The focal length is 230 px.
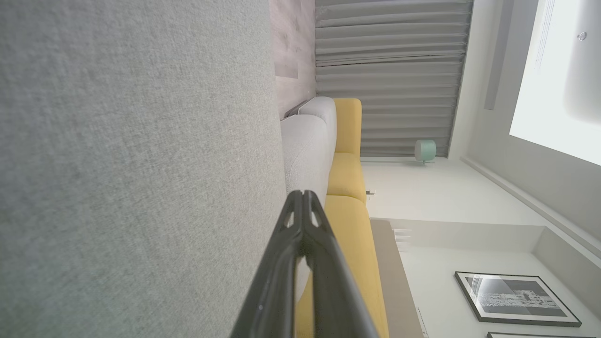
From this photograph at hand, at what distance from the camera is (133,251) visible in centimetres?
11.8

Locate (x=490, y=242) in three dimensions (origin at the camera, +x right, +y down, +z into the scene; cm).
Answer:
(163.7, 53.4, 193.6)

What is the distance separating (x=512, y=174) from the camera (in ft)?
8.11

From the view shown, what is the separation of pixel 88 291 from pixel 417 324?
1.39 meters

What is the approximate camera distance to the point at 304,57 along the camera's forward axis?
2.44 metres

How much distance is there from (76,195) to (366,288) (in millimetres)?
1045

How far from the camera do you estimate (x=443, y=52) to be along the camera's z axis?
302.7 centimetres

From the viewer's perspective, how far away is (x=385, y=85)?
3302mm

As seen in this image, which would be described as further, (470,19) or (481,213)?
(470,19)

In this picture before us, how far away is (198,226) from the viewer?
166 mm

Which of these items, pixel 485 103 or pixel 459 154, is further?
pixel 459 154

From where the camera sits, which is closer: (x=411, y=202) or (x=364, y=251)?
(x=364, y=251)

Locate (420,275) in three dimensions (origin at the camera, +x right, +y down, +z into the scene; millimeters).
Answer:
(924, 732, 1758)

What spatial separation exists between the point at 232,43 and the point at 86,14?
0.439 feet

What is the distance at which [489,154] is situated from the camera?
2895mm

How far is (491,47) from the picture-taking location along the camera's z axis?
2876 millimetres

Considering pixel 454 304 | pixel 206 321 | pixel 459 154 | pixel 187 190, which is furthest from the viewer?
pixel 459 154

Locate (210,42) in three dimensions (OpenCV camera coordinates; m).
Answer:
(-0.070, -0.106, 0.174)

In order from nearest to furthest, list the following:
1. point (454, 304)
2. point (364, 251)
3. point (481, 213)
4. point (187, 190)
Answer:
1. point (187, 190)
2. point (364, 251)
3. point (454, 304)
4. point (481, 213)

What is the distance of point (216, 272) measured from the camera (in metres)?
0.19

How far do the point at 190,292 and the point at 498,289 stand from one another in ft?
6.96

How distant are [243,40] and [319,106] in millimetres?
1780

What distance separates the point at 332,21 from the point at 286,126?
9.090ft
